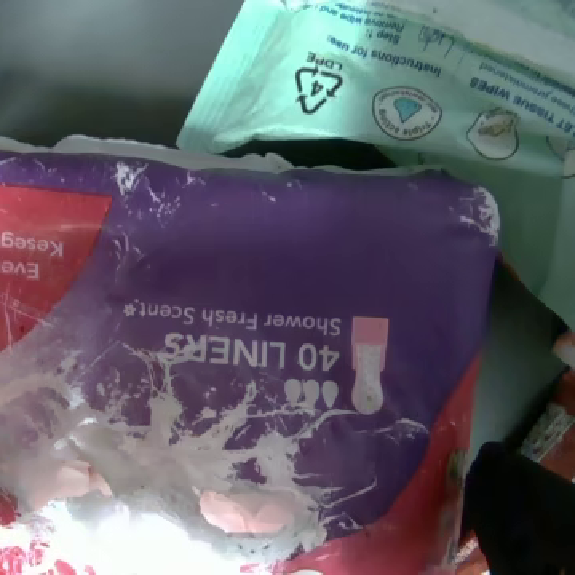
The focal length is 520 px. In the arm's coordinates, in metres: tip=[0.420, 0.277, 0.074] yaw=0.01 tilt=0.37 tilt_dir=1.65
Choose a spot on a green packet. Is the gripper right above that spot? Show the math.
Green packet: at (550, 96)
Where the gripper would land: (212, 471)
Offset right in the image ≈ 0.059 m
Offset up in the image ≈ 0.068 m
Image right, in the arm's axes = (cos(yaw), sin(yaw)) = (cos(0.01), sin(0.01)) = (1.000, 0.010)
Image up, in the arm's axes = (-sin(yaw), cos(yaw)) = (-0.010, 1.000)
Move = offset right · image right + offset up · image up = 0.059 · (1.000, 0.010) + 0.068 · (-0.010, 1.000) = (0.058, 0.069) m
Goal = tip + move = (0.420, 0.277) + (0.058, 0.069) = (0.478, 0.346) m
Distance to move = √(0.058² + 0.069²) = 0.090 m
Lined up (within 0.02 m)? 0.090 ≥ 0.02, so no
